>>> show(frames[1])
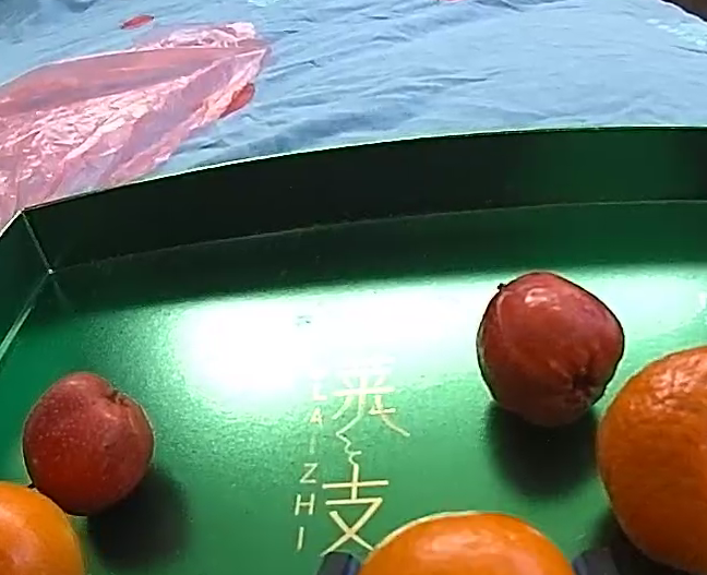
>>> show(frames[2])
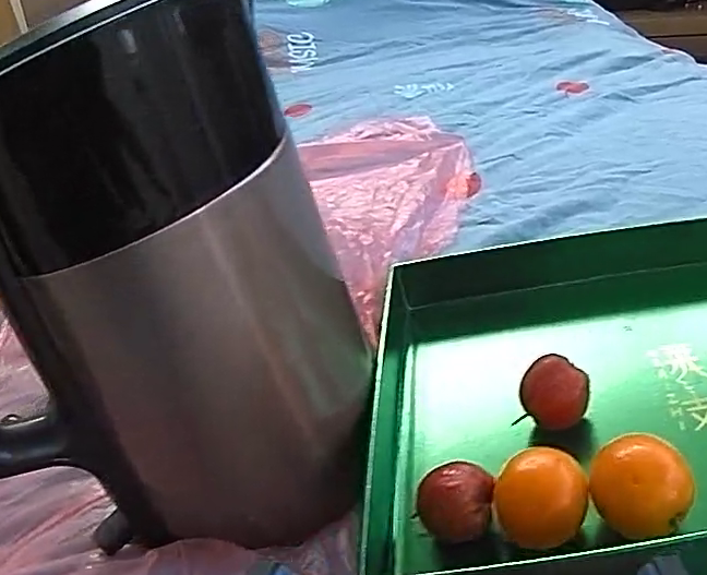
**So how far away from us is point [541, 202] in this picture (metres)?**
0.477

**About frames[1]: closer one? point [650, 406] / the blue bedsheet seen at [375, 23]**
point [650, 406]

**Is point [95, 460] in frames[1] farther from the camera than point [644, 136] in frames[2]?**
No.

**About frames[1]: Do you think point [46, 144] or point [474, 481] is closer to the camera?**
point [474, 481]

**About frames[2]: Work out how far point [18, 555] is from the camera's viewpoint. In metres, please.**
0.313

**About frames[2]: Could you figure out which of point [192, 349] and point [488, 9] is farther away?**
point [488, 9]

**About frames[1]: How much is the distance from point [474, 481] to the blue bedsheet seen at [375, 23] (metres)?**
0.444

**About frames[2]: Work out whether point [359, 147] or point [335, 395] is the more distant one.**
point [359, 147]

